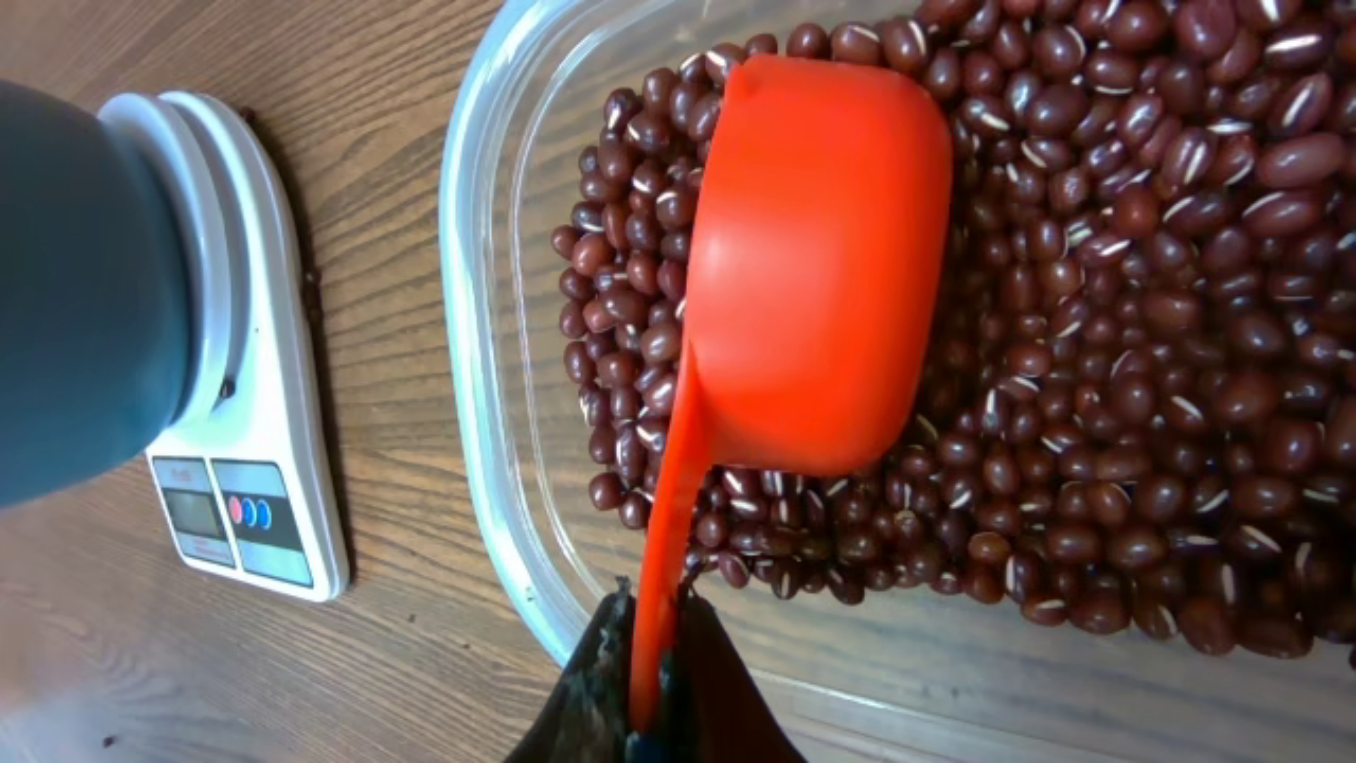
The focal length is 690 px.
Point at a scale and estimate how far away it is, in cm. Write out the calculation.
Location: (238, 458)
Endpoints: (180, 92), (259, 585)
Size in pixels = sqrt((259 - 180)^2 + (585 - 92)^2) = 499 px
Physical size: about 21.4 cm
Distance = focal length * physical size / size in pixels = 690 * 21.4 / 499 = 29.6 cm
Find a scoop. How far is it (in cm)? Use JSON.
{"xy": [827, 181], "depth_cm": 8.9}
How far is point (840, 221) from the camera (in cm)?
8.8
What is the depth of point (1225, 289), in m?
0.095
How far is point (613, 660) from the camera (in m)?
0.072
